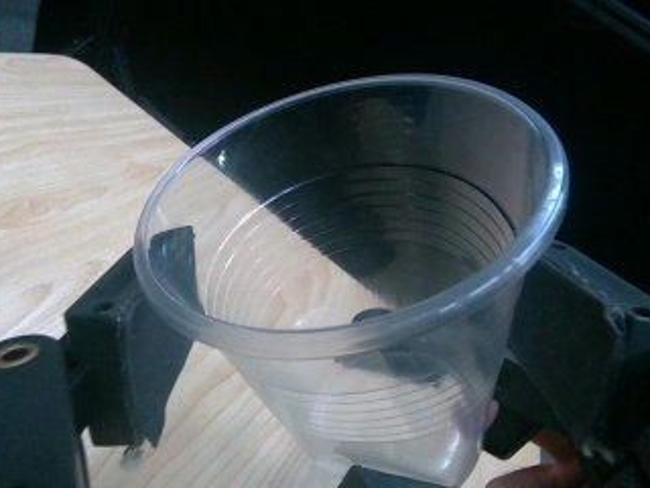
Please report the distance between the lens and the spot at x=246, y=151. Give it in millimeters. 113
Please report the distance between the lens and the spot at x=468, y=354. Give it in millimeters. 73
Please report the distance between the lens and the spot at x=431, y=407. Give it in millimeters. 82
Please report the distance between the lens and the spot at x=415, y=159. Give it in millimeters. 111
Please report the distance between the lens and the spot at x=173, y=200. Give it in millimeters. 90
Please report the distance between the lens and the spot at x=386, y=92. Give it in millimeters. 104
